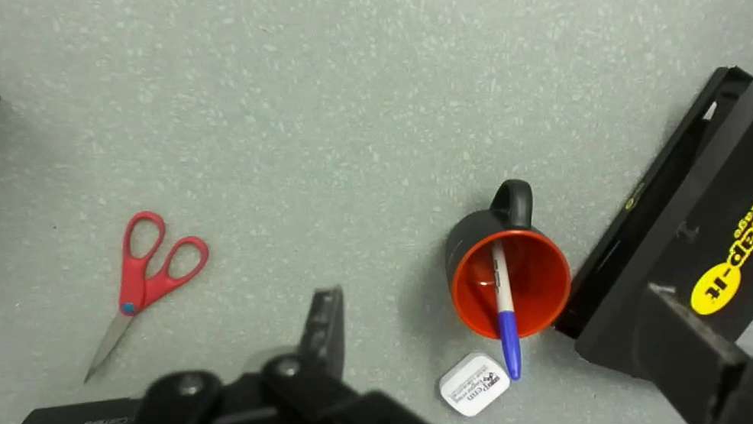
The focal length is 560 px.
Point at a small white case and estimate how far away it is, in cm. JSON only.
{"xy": [474, 381], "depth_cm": 53.1}
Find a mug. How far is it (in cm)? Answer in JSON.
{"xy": [539, 270], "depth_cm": 46.1}
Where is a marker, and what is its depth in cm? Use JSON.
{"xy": [502, 278], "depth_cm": 44.4}
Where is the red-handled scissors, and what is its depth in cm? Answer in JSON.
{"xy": [142, 289], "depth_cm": 48.6}
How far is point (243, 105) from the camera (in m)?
0.449
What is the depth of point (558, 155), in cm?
47.6
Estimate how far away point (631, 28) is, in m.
0.444
